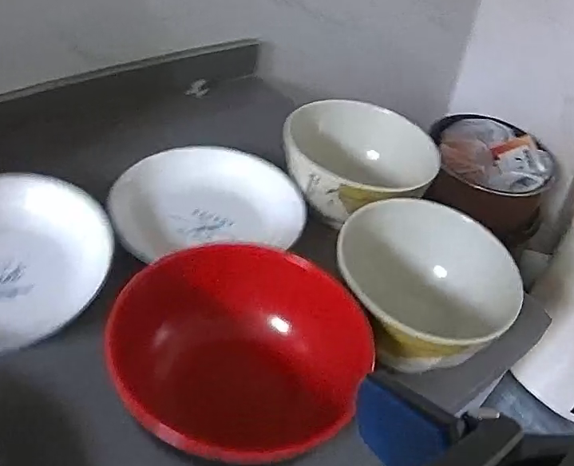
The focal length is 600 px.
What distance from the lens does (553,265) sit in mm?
729

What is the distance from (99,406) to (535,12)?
101.4 centimetres

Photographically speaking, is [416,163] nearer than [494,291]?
No

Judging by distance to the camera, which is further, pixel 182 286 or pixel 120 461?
pixel 182 286

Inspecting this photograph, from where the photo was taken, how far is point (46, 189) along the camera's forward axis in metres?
0.505

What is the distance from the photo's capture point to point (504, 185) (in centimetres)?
92.4

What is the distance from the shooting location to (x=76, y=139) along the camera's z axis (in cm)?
62.5

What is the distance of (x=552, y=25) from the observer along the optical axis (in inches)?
38.62

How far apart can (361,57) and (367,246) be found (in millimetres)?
557

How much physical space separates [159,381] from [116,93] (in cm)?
41.5

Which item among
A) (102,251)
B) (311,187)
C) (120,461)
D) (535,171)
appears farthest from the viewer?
(535,171)

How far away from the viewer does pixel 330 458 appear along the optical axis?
0.396 meters

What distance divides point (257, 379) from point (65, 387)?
139mm

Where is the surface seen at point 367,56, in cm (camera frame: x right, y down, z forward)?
(14.3, -29.5, 96.5)

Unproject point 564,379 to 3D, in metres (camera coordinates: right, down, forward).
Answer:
(0.385, 0.192, 0.724)

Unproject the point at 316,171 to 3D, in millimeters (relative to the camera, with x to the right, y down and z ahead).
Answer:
(27, -53, 521)

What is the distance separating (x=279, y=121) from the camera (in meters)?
0.720

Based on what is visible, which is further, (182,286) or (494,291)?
(494,291)

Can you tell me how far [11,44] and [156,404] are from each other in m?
0.429

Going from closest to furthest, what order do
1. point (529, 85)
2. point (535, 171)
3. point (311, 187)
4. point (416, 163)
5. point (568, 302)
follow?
point (311, 187) < point (416, 163) < point (568, 302) < point (535, 171) < point (529, 85)

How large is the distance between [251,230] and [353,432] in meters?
0.216

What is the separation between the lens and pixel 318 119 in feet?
2.007

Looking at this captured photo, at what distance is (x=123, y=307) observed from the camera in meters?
0.363
